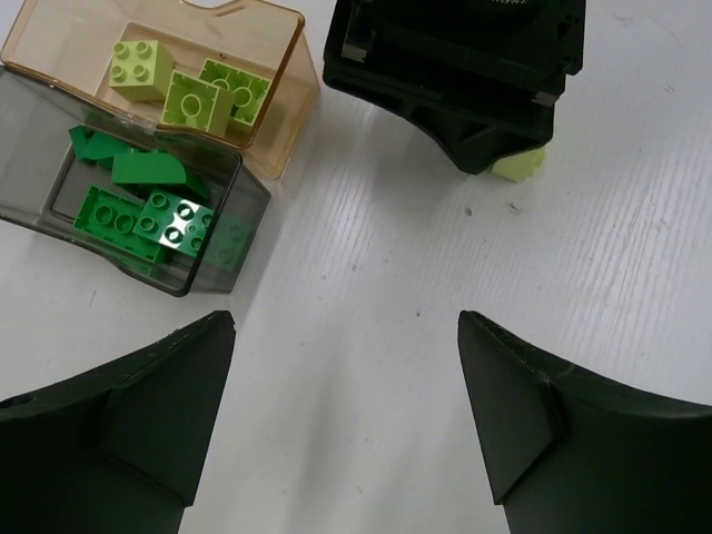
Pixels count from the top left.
The photo places the spot at (40, 375) at a depth of 0.29 metres.
In this image, the depth of the smoky grey bin @ (228, 239) is roughly 0.24 metres.
The spot at (180, 109) is at a depth of 0.26 metres.
The estimated depth of the spot at (680, 23) from the camera is 0.27 metres.
The z-distance from the camera to the spot at (340, 409) is 0.26 metres.
The depth at the spot at (438, 336) is 0.26 metres.
The spot at (175, 45) has a depth from the camera of 0.30 metres.
